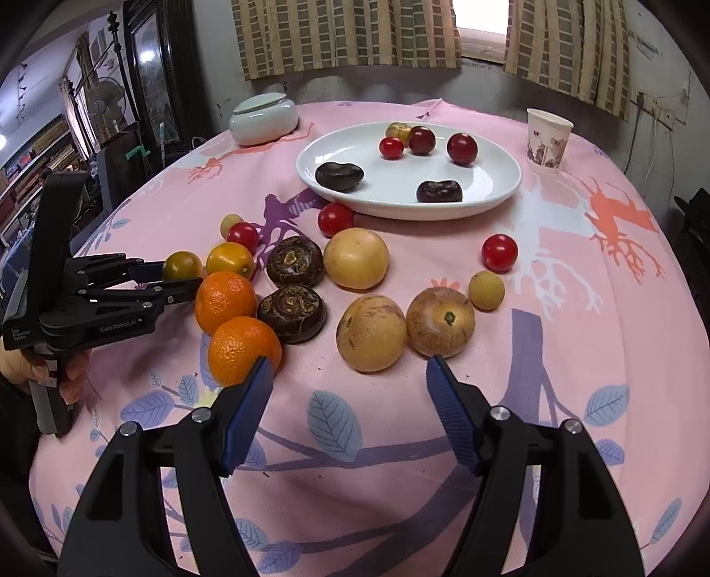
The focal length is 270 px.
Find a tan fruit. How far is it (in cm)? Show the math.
Location: (371, 335)
Edges: (371, 295), (371, 371)
Size in the image = 371 - 295 = 76 px
True size ≈ 4.0 cm
Depth = focal length * true size / size in the image = 270 * 4.0 / 76 = 14.2 cm
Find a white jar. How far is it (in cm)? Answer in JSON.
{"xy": [262, 119], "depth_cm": 40.3}
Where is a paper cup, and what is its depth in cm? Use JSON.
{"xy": [548, 131], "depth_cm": 24.2}
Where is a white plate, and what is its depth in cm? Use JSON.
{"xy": [385, 193], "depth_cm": 26.5}
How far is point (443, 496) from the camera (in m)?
0.10
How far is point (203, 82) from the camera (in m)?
1.02
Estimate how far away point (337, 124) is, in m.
0.43
